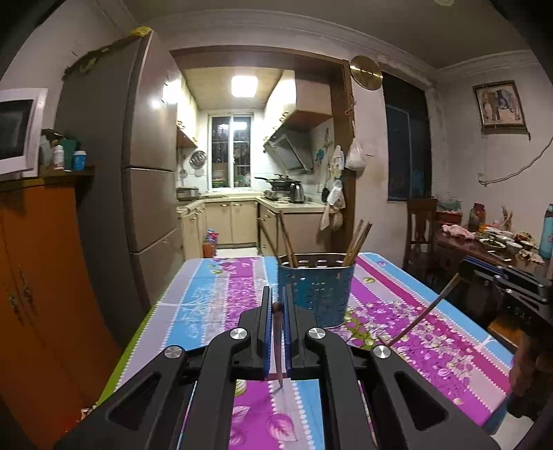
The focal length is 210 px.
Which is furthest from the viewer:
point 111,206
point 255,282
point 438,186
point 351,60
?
point 438,186

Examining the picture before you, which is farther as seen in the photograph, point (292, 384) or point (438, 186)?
point (438, 186)

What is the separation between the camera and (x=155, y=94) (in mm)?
739

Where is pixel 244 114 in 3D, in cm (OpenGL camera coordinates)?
(-54.1, 213.1, -328.6)

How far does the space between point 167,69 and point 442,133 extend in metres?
2.69

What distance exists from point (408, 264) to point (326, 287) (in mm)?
1895

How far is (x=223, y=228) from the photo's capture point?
3.19m

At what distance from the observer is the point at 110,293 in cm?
75.6

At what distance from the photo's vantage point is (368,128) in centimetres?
149.6

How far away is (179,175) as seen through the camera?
10.432 feet

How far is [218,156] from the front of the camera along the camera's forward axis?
11.222 feet

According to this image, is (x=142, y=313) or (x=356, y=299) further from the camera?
(x=142, y=313)

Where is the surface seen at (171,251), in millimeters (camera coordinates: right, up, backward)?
(-598, -88, -1120)

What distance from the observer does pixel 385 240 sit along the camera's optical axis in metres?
1.78

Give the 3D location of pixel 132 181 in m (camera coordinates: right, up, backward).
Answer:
(-0.570, 0.214, -0.689)

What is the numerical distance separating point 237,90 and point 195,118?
0.85m

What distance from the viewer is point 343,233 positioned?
5.784ft

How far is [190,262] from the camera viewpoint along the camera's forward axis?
745 millimetres

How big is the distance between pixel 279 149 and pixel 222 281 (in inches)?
100.09

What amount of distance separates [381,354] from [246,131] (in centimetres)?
389.9

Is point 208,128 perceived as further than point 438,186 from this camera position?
Yes

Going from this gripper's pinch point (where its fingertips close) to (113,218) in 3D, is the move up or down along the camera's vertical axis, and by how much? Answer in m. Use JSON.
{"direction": "up", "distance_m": 0.106}

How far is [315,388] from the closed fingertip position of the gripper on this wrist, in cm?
24.5

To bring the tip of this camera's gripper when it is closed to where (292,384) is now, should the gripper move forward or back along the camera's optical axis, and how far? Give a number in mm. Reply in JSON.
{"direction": "forward", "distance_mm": 141}

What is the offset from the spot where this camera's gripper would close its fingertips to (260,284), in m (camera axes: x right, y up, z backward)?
(-0.042, -0.106, -0.471)

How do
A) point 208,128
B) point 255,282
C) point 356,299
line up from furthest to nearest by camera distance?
point 208,128 > point 255,282 > point 356,299

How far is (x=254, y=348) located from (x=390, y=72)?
2.54 m
